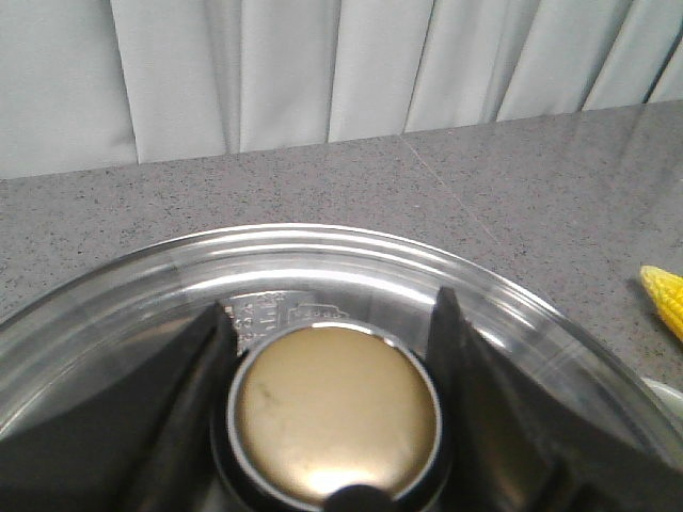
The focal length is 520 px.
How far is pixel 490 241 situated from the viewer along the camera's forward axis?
1.488 ft

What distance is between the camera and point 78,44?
1.314 ft

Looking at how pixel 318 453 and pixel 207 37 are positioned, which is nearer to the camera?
pixel 318 453

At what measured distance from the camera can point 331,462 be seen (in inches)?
3.45

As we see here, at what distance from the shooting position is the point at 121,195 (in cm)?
45.0

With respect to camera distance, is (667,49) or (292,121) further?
(667,49)

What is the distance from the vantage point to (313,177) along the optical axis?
0.502 m

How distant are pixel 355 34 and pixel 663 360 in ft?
1.194

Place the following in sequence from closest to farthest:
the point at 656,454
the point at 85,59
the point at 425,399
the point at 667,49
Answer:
the point at 425,399, the point at 656,454, the point at 85,59, the point at 667,49

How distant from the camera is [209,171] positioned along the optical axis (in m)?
0.492

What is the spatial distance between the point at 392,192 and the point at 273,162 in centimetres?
12.0

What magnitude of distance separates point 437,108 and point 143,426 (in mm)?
554

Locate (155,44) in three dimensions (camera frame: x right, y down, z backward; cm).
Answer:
(-14.7, -14.8, -41.6)

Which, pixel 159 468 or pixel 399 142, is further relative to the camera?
pixel 399 142

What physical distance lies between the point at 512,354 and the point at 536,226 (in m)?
0.307

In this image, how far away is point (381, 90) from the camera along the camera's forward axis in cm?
53.8

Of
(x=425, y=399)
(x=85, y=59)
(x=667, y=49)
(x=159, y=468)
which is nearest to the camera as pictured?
(x=159, y=468)

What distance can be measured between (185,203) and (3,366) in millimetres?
298

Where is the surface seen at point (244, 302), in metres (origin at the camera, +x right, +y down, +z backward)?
(-0.040, 0.029, -0.214)

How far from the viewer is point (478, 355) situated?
9.7 cm

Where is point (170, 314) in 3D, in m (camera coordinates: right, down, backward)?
(-0.066, 0.031, -0.201)

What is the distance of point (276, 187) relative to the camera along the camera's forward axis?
484 millimetres

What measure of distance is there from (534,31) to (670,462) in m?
0.504
